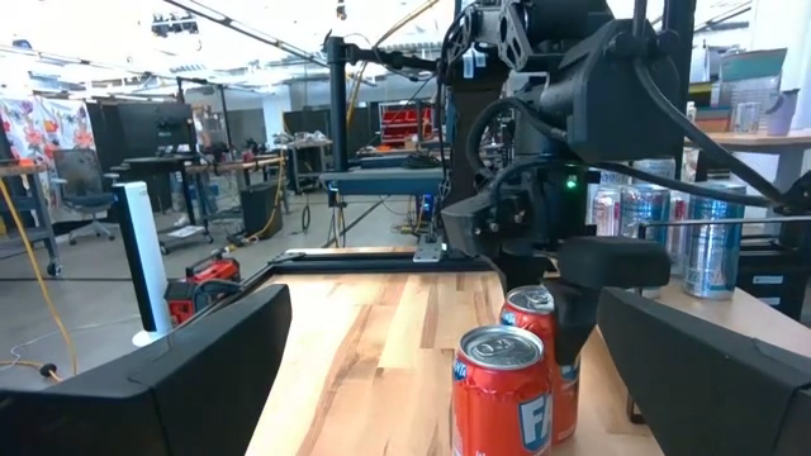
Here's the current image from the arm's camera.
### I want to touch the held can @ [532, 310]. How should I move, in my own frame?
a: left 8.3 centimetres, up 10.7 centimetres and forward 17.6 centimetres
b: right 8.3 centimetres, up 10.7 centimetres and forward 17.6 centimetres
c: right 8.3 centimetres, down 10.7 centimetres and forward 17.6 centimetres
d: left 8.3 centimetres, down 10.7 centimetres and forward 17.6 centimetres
c

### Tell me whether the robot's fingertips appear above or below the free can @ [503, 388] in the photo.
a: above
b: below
a

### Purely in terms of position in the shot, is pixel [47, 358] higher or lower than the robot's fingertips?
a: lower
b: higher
a

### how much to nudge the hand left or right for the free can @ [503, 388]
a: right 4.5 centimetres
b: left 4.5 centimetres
a

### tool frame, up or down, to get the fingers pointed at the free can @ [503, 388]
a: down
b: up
a

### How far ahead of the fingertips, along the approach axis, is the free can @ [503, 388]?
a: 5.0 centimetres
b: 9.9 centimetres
b

